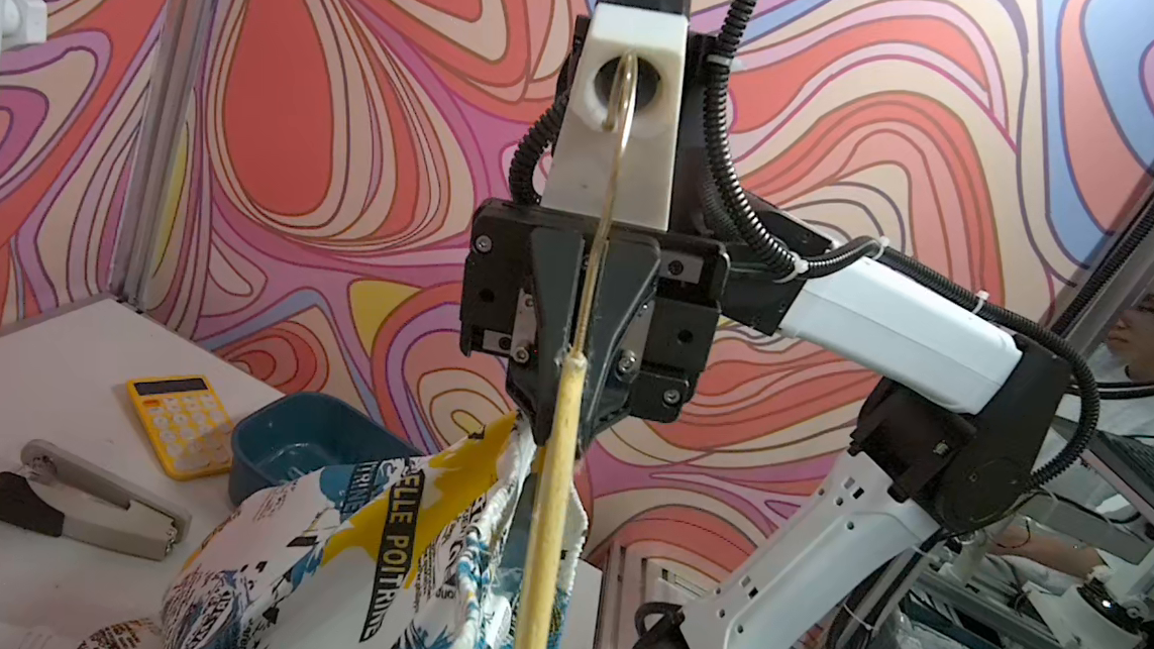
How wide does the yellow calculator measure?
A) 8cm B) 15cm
A
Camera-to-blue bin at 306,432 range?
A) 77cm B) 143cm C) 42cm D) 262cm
A
